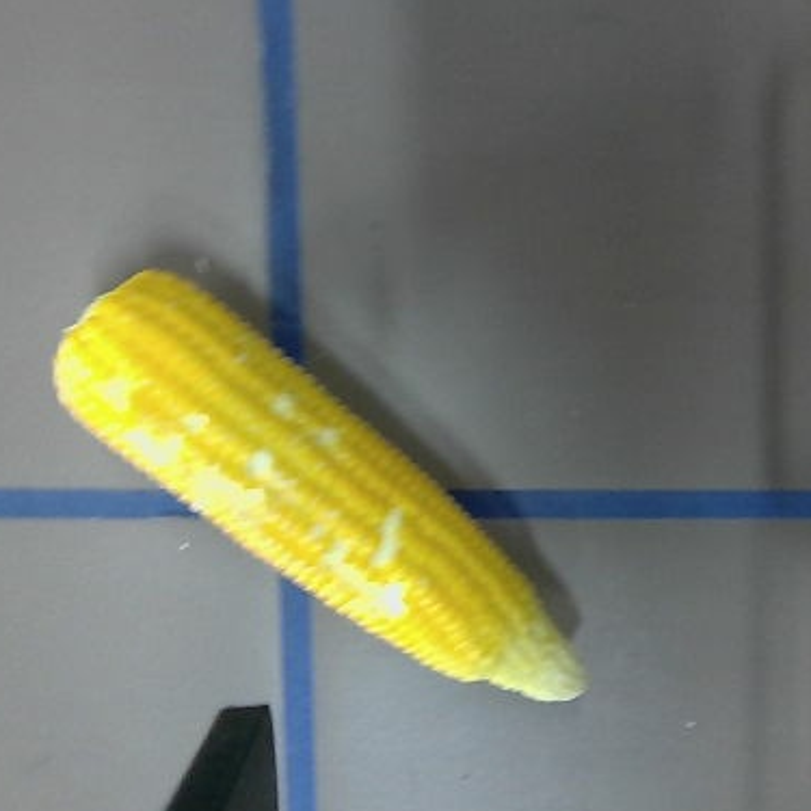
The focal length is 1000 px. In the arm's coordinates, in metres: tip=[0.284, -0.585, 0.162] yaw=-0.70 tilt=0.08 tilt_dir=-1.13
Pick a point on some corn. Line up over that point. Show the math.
Corn: pixel (165, 375)
Where the gripper would land: (499, 465)
Offset right in the image ≈ -0.092 m
Offset up in the image ≈ 0.040 m
Image right, in the arm's axes = (cos(yaw), sin(yaw)) = (cos(-0.70), sin(-0.70)) = (0.765, -0.644)
Image up, in the arm's axes = (-sin(yaw), cos(yaw)) = (0.644, 0.765)
Move = offset right · image right + offset up · image up = -0.092 · (0.765, -0.644) + 0.040 · (0.644, 0.765) = (-0.045, 0.090) m
Target = tip + move = (0.284, -0.585) + (-0.045, 0.090) = (0.239, -0.495) m
Distance to move = √((-0.045)² + 0.090²) = 0.101 m
Lined up before moving (within 0.02 m)? 0.101 ≥ 0.02, so no
